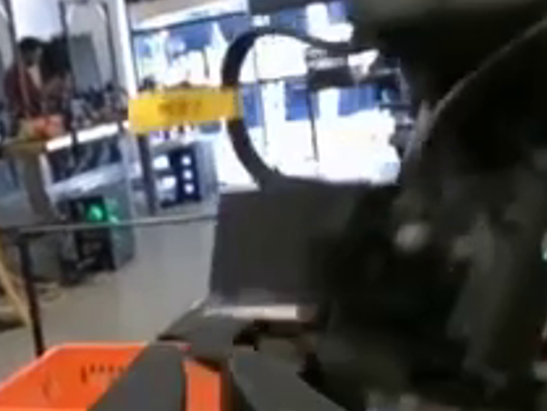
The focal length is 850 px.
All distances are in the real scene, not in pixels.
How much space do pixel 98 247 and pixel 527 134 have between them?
4.004 m

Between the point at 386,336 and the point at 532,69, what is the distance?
0.081 metres

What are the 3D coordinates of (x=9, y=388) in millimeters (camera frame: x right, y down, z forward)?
(-161, 112, 494)

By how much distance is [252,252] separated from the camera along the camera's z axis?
0.234m

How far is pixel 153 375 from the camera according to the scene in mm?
92

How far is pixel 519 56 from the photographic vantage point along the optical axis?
22.6 centimetres

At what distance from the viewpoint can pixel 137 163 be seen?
4.566 meters

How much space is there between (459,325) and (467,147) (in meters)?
0.050

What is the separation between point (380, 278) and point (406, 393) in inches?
1.71

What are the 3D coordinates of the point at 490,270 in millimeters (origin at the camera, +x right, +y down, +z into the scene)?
(58, 18, 248)

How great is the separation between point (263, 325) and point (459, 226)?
88mm

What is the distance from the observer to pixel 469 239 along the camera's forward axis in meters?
0.248

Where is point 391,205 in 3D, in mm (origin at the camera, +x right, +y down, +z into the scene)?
(28, 0, 222)

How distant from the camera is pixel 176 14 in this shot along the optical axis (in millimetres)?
4785

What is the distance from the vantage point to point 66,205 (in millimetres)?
4244

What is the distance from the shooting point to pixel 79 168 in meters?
4.420

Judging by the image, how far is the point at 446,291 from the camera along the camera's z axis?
0.790ft
